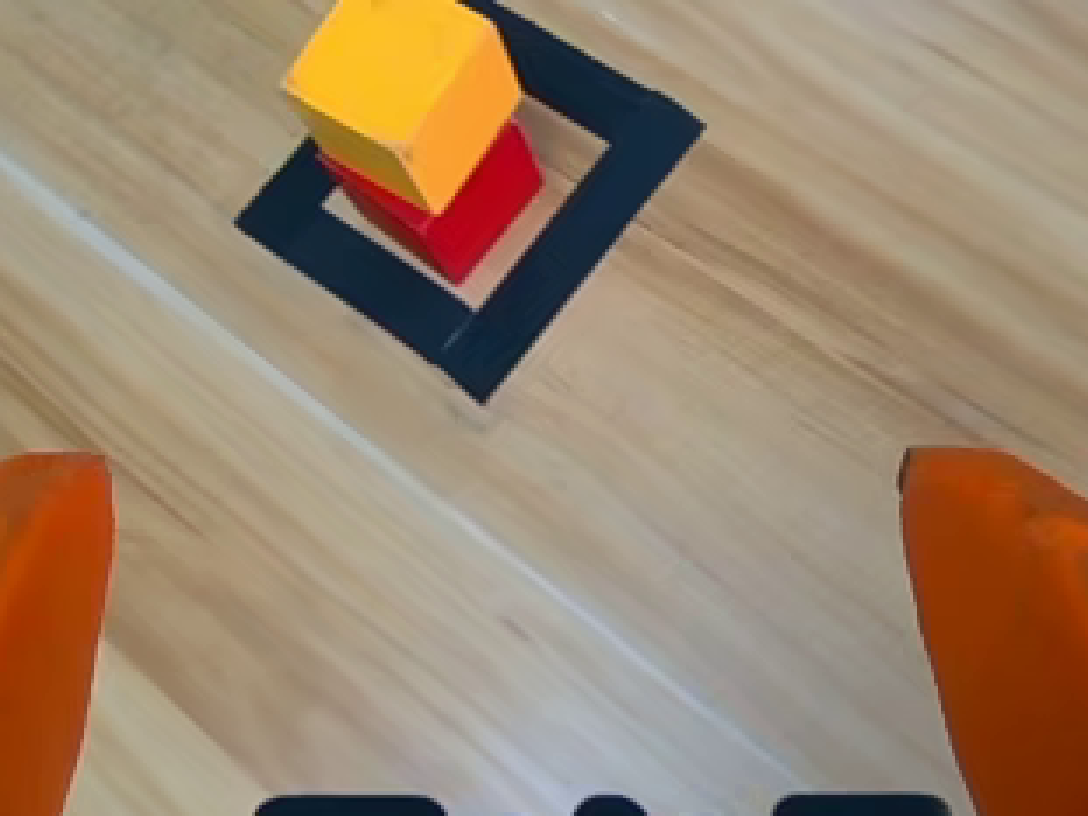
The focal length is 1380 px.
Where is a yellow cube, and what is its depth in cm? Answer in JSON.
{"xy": [404, 85], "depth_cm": 32.6}
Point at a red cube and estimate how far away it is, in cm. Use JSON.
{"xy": [449, 236], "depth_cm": 37.2}
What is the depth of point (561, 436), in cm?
37.7
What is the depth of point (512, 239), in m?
0.396
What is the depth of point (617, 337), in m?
0.380
